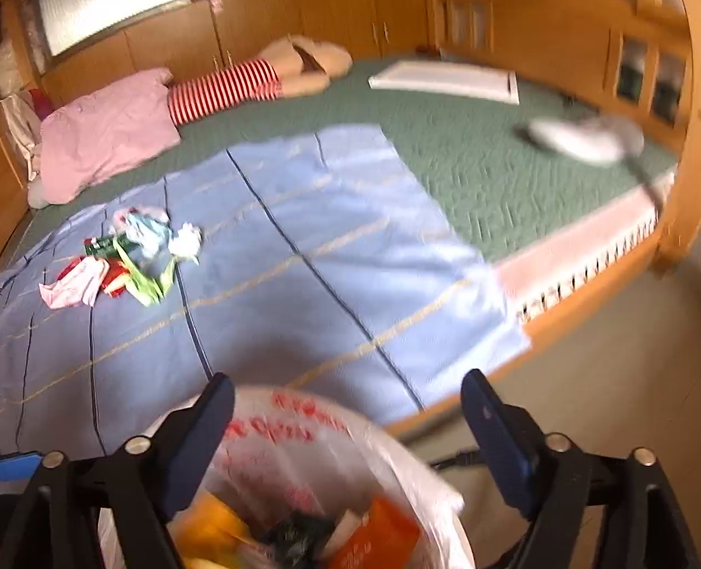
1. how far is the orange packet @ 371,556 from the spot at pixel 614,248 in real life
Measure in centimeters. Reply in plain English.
Roughly 53.1 cm.
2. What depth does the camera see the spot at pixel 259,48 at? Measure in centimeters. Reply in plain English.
The depth is 118.6 cm.
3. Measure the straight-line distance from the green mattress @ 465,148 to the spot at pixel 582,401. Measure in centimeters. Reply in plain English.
Somewhere around 60.8 cm.
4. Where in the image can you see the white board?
442,77
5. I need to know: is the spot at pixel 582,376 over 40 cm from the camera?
yes
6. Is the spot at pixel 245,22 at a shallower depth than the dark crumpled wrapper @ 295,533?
no
